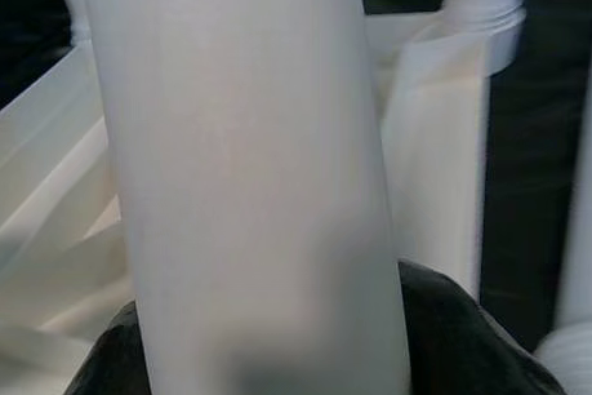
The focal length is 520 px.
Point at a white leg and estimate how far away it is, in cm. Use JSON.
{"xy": [228, 36], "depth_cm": 5.6}
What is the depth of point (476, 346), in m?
0.062
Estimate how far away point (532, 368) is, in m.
0.060
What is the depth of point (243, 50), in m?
0.057
